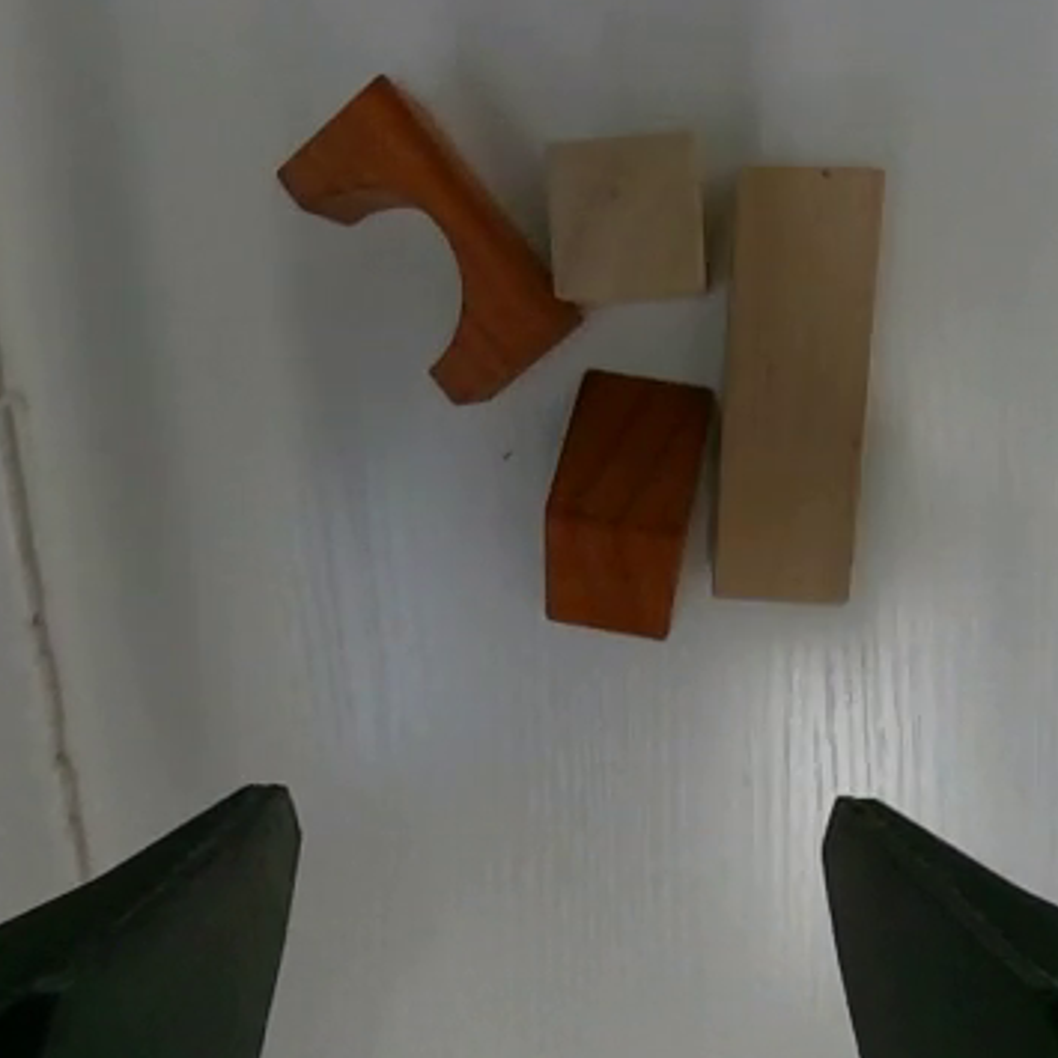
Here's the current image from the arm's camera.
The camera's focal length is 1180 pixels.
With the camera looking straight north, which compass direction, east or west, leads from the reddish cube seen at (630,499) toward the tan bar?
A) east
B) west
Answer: A) east
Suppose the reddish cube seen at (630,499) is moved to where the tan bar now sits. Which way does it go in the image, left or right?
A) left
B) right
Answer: B) right
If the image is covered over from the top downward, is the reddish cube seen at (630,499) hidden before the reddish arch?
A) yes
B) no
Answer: B) no
